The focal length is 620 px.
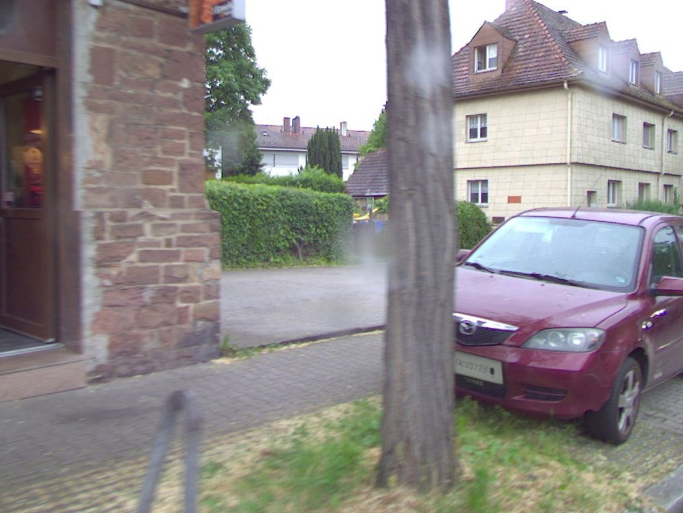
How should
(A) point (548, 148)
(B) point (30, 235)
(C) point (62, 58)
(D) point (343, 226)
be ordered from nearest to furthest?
(C) point (62, 58)
(B) point (30, 235)
(D) point (343, 226)
(A) point (548, 148)

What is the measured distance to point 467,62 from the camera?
9.11 feet

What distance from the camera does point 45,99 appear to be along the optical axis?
15.3 ft

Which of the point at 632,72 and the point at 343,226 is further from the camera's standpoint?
the point at 632,72

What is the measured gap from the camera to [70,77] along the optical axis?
14.7 ft

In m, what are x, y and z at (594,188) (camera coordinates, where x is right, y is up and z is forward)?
(9.95, 2.62, 25.47)

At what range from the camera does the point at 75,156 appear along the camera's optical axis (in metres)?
4.47

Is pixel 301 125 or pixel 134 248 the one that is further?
pixel 301 125

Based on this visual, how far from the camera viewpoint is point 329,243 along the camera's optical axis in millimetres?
17779

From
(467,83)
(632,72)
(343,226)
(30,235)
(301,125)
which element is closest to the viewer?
(467,83)

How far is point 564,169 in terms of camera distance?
2401 cm

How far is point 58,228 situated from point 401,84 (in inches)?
128

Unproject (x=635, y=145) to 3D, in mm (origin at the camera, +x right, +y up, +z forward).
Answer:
(12467, 4602, 27517)

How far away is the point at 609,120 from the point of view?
25323 mm

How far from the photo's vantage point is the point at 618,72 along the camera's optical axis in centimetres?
2846

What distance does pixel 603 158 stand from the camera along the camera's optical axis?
25118mm

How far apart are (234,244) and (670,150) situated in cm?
2481

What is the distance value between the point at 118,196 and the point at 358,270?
35.7 feet

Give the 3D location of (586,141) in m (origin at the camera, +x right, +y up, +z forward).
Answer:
(9.06, 4.15, 23.83)

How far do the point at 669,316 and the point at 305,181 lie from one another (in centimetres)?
2844

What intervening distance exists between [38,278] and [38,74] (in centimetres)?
159

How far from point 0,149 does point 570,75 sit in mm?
21713

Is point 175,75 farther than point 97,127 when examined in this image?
Yes
